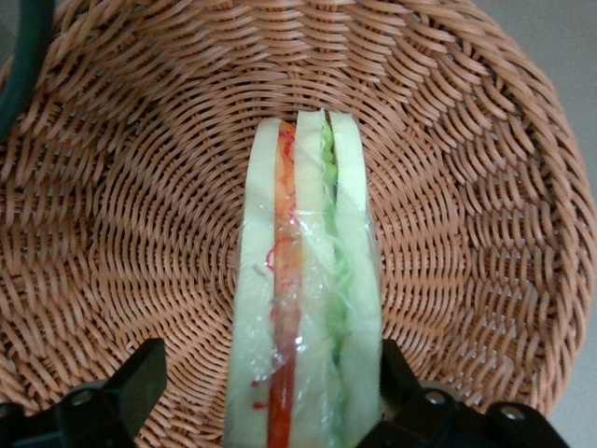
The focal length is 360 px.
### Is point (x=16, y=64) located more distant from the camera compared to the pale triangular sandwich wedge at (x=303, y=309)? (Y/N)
Y

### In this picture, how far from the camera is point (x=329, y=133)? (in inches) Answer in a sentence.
The distance from the camera to point (x=329, y=133) is 6.6 inches.

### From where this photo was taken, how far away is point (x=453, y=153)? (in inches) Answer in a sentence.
The camera sees point (x=453, y=153) at a depth of 7.3 inches.

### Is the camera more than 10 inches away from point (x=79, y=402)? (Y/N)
N

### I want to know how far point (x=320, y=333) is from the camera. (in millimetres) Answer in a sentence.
From the lens, point (x=320, y=333) is about 124 millimetres away.

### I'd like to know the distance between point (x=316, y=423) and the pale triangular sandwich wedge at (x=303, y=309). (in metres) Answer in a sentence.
From point (x=316, y=423) to the pale triangular sandwich wedge at (x=303, y=309) it is 0.038 metres.

